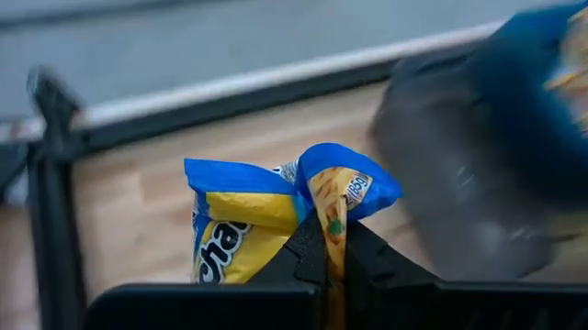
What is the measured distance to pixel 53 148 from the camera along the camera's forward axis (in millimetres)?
213

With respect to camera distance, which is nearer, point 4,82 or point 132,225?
point 132,225

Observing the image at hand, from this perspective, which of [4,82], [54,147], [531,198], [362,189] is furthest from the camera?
[4,82]

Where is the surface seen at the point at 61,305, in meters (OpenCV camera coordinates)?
(-0.148, 0.087, 0.185)

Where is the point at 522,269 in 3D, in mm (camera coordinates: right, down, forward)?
(192, 86, 250)

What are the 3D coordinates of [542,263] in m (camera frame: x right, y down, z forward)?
(0.212, 0.082, 0.254)

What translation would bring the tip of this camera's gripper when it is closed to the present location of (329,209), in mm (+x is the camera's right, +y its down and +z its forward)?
(-1, -7, -23)

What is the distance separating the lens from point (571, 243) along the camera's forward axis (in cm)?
26.4

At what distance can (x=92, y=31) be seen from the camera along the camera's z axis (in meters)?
1.281

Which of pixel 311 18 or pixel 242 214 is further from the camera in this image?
pixel 311 18

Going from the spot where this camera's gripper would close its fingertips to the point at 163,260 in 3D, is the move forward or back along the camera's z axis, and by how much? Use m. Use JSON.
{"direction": "forward", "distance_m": 0.110}

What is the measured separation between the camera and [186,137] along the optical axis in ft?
0.835

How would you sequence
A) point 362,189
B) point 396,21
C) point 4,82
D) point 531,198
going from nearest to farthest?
point 362,189
point 531,198
point 4,82
point 396,21

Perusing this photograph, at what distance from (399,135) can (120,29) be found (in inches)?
57.62

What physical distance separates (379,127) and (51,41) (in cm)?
155.5

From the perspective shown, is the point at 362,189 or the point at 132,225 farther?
the point at 132,225

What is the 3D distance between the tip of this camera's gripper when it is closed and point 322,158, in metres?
0.024

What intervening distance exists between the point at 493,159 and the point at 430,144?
0.217ft

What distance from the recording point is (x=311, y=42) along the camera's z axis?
137.3 centimetres

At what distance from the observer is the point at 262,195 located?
4.27 inches

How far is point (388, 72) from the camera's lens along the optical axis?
0.294m

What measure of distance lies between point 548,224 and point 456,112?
0.130m

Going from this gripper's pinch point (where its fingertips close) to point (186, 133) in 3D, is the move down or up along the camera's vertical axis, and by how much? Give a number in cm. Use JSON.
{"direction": "up", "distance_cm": 4.9}

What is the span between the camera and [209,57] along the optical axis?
1.288m

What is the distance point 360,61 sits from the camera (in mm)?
289

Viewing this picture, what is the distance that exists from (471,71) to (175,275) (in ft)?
1.070

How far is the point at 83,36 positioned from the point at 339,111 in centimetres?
147.1
